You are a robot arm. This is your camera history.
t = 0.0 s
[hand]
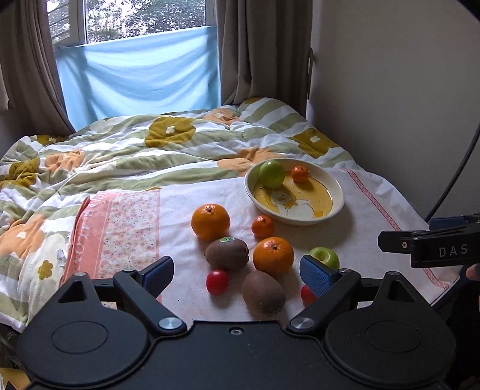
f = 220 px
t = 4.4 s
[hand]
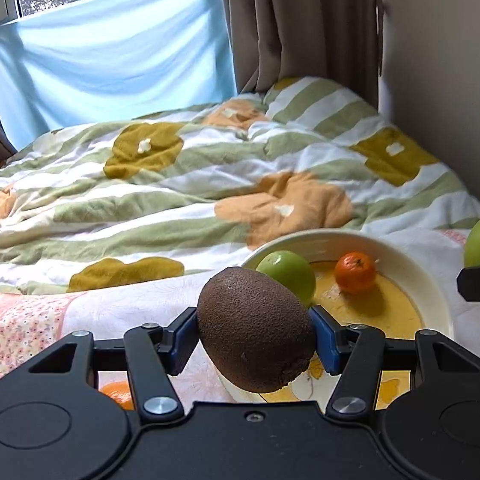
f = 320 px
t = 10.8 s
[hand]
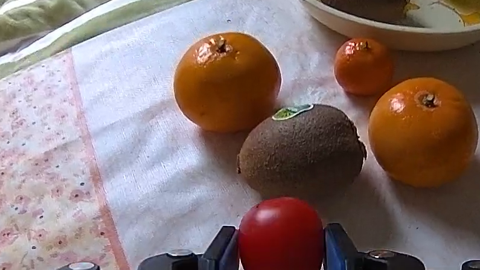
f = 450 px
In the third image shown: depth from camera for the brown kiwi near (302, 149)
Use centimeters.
About 21.3 cm.
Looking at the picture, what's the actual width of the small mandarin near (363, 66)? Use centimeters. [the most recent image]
About 3.8 cm.
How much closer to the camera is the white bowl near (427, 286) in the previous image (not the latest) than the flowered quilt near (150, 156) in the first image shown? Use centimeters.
62.1 cm.
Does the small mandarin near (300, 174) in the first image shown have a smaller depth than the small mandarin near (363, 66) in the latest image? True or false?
False.
